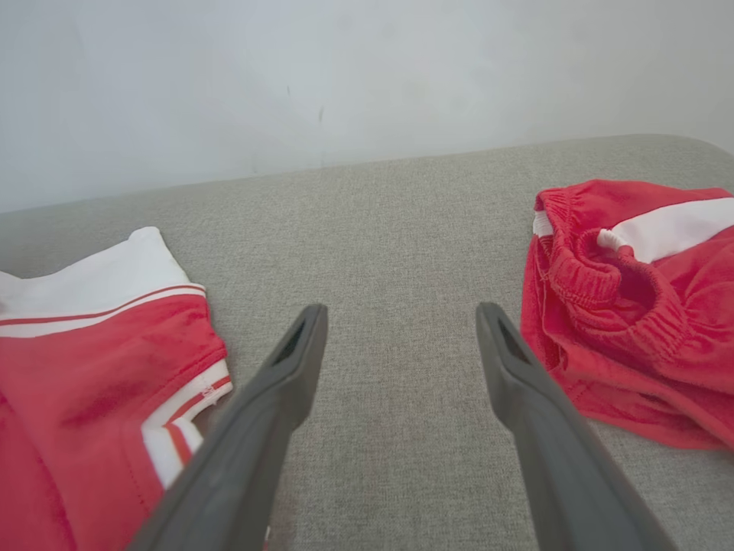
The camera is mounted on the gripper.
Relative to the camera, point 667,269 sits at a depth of 0.173 meters.
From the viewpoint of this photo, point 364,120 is 0.490 meters away.
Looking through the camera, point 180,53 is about 0.454 meters away.
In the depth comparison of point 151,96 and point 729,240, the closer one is point 729,240.
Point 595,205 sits 0.207 meters from the camera.
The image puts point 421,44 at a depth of 0.422 meters.
